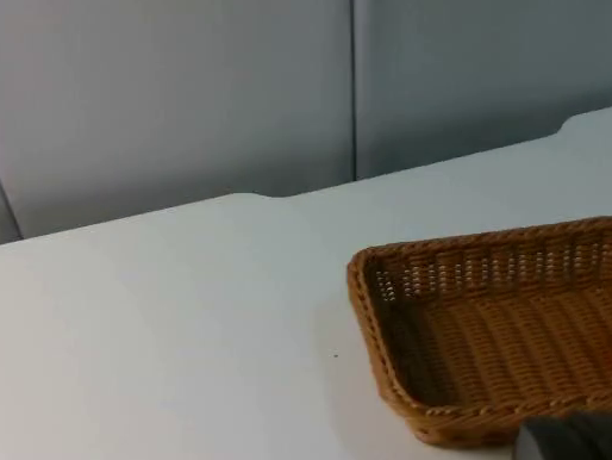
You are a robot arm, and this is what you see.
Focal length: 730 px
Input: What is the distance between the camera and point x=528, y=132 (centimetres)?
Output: Approx. 96.9 cm
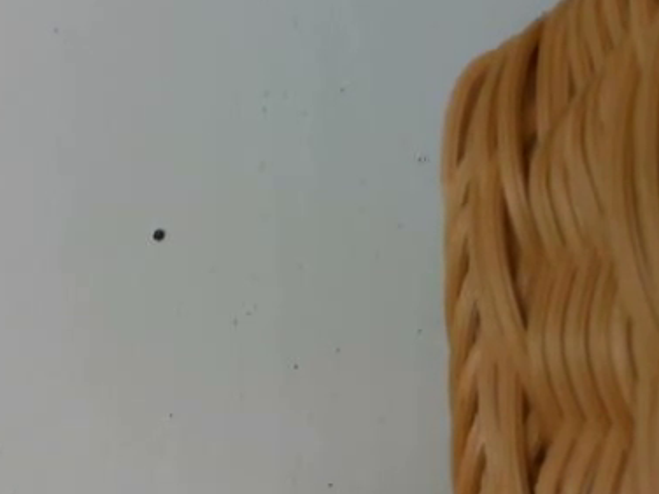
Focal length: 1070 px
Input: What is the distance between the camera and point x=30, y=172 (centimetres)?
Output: Approx. 19.6 cm
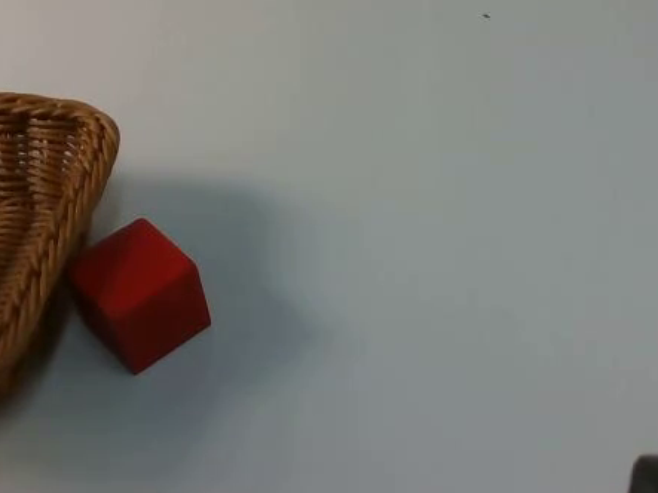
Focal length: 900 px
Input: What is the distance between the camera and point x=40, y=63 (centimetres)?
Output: Approx. 67.6 cm
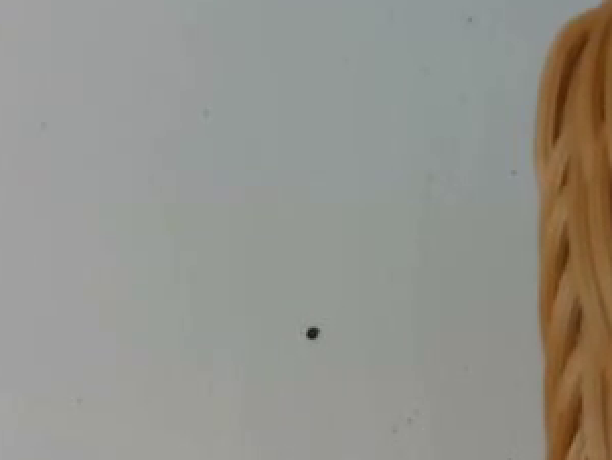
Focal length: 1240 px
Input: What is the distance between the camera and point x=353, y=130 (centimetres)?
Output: Approx. 22.2 cm
